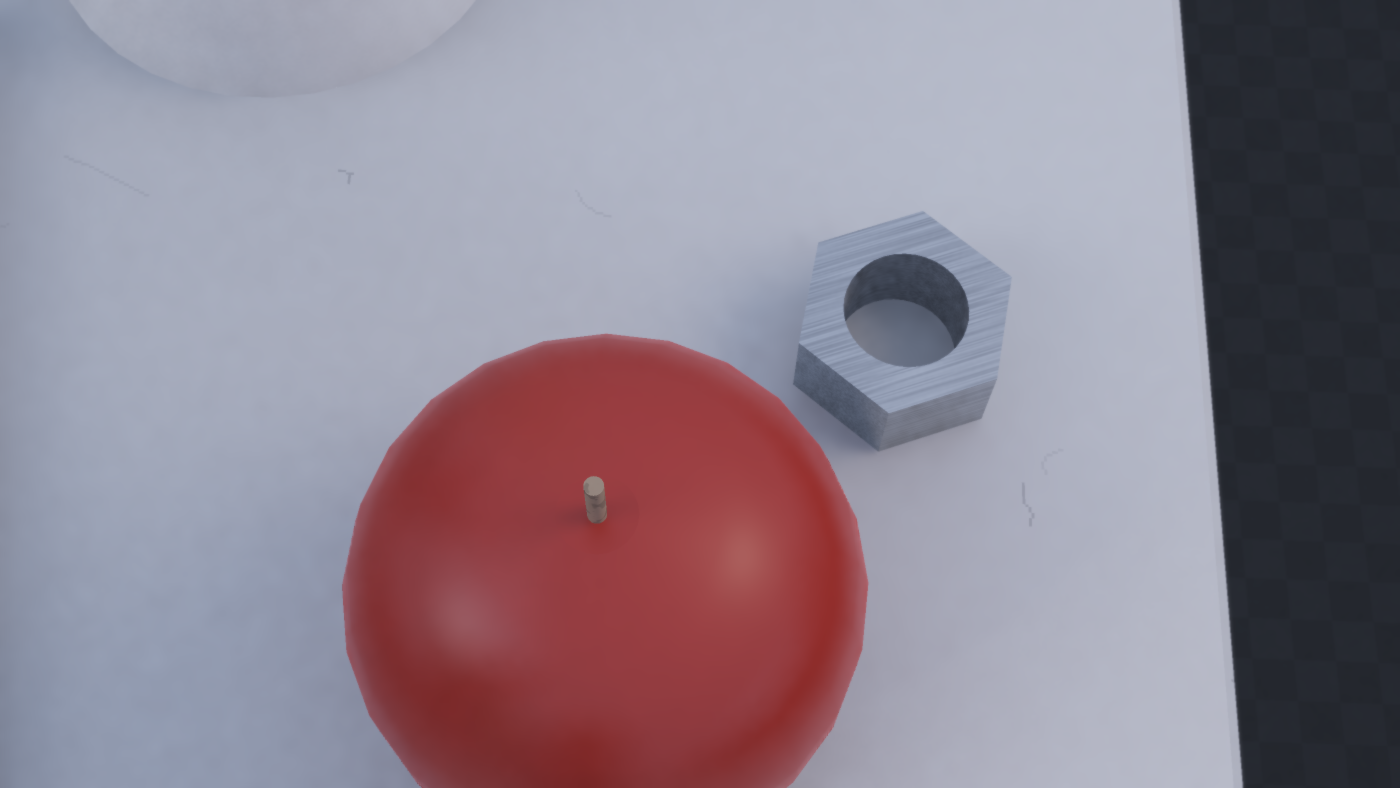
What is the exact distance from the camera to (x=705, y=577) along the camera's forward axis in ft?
0.759

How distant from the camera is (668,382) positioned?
0.806 ft

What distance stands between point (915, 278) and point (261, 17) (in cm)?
11.8

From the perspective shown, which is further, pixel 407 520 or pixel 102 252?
pixel 102 252

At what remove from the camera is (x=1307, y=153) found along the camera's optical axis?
1030 millimetres

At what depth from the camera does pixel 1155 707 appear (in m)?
0.292

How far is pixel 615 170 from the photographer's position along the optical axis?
329mm

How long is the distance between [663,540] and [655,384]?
0.077ft

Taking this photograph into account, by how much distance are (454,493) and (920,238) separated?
0.339 feet

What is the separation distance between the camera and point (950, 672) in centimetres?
29.4

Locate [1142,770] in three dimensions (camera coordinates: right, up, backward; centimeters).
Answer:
(6.9, -5.8, -28.8)

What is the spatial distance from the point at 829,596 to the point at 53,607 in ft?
0.433

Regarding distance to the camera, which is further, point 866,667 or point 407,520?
point 866,667

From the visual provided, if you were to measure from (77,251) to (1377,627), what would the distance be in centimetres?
76.1

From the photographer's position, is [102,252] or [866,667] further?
[102,252]

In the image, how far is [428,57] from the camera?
33.8cm

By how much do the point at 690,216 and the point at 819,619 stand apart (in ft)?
0.347

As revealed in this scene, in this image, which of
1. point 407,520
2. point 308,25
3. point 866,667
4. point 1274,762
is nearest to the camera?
point 407,520

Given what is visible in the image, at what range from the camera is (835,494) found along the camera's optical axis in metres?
0.252

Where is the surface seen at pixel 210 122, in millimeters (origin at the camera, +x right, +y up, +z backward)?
(-88, 49, -332)

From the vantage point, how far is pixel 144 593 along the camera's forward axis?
0.298 metres

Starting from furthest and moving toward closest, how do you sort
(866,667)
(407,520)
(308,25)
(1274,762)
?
(1274,762)
(308,25)
(866,667)
(407,520)

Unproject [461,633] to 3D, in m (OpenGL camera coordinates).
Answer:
(-0.030, -0.030, -0.232)
